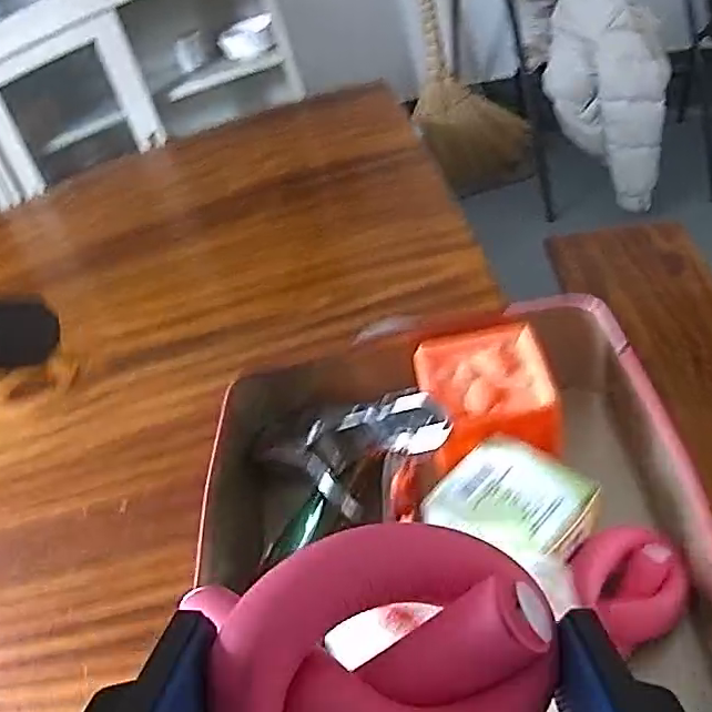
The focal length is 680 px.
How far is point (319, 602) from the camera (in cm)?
10.8
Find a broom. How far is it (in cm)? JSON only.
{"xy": [473, 136], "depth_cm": 185.6}
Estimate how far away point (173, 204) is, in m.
0.618
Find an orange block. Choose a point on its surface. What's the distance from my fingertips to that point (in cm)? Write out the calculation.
Where the fingertips would meet: at (385, 635), depth ≈ 12.9 cm
Orange block: at (491, 383), depth ≈ 28.5 cm
Ahead = object depth - fingertip depth = 28.5 - 12.9 = 15.6 cm
Right of the fingertips ≈ 4.6 cm
Down from the fingertips ≈ -6.3 cm
Distance = sqrt(ahead^2 + right^2 + down^2) = sqrt(15.6^2 + 4.6^2 + (-6.3)^2) = 17.4 cm
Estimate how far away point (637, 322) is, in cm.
80.5
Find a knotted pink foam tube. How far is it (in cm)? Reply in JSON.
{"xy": [448, 703], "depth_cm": 10.5}
